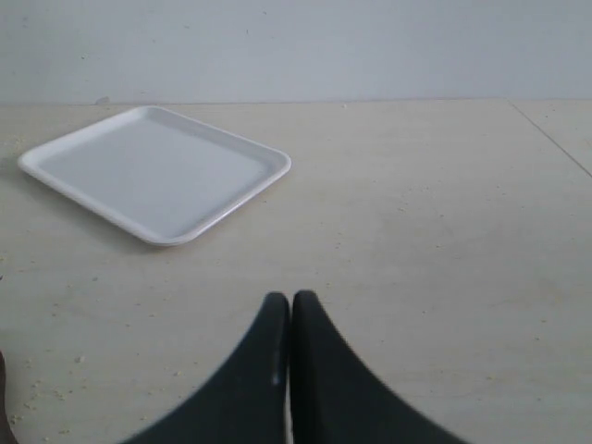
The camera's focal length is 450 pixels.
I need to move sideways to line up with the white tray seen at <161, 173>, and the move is 0.14 m left.
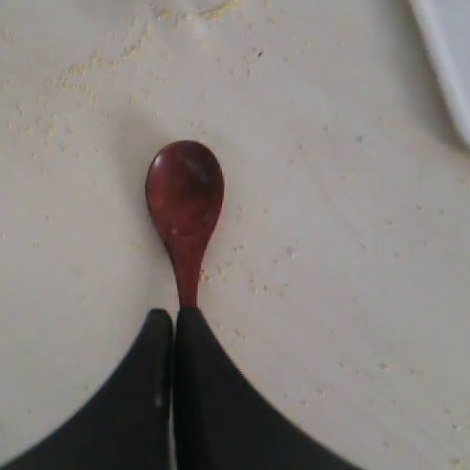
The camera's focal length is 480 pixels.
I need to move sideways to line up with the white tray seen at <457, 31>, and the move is 0.18 m right.
